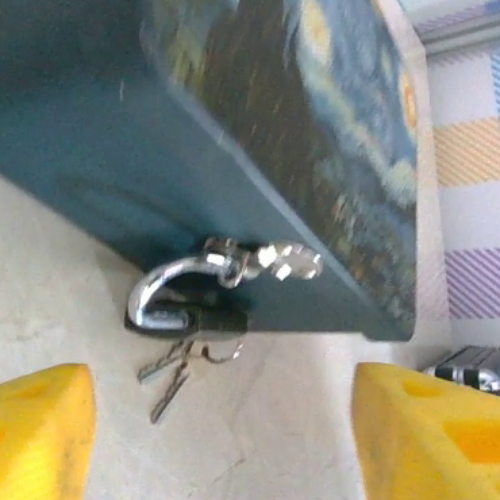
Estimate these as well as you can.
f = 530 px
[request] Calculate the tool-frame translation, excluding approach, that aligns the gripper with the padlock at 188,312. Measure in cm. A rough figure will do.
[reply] 1 cm to the left, 3 cm down
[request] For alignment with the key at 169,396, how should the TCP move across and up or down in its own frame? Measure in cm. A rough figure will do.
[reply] 2 cm to the left, 8 cm down
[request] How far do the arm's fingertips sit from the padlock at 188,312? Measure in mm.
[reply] 70 mm
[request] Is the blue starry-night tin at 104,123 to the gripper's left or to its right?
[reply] left
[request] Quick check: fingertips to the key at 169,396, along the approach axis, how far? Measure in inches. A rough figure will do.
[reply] 3 in
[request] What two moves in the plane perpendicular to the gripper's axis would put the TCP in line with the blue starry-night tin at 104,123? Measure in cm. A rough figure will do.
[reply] 2 cm to the left, 4 cm up
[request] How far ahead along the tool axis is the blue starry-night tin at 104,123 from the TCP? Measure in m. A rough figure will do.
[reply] 0.04 m
